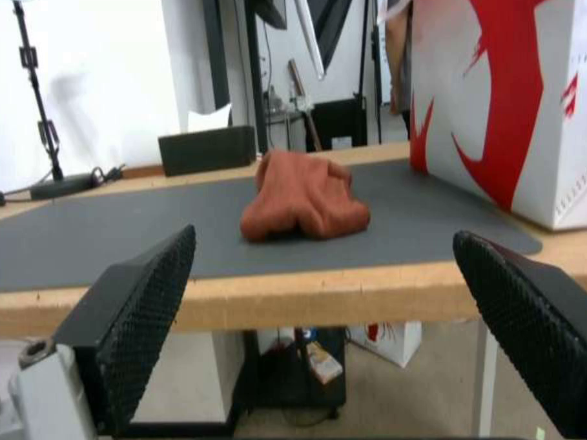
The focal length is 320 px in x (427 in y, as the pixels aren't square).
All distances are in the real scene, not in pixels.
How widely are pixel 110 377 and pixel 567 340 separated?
10.4cm

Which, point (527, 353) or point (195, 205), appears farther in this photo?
point (195, 205)

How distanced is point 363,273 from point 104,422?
196 millimetres

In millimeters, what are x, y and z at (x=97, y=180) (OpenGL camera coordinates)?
(-534, 80, -858)

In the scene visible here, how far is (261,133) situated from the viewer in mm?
1576

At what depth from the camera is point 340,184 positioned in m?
0.36

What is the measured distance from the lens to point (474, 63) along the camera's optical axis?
31.6 cm

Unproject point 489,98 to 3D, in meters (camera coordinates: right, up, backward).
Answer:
(0.190, 0.089, -0.303)

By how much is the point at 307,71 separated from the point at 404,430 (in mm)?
2376

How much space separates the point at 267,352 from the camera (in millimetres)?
1414

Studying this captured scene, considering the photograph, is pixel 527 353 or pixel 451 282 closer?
pixel 527 353

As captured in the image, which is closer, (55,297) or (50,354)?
(50,354)

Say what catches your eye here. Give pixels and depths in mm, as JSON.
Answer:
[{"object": "towel", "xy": [302, 197], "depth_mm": 309}]

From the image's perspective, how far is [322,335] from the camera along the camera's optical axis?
1440 mm

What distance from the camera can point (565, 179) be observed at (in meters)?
0.25

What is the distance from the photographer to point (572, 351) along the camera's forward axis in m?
0.07

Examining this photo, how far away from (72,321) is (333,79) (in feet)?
9.73

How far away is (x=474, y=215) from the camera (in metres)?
0.31
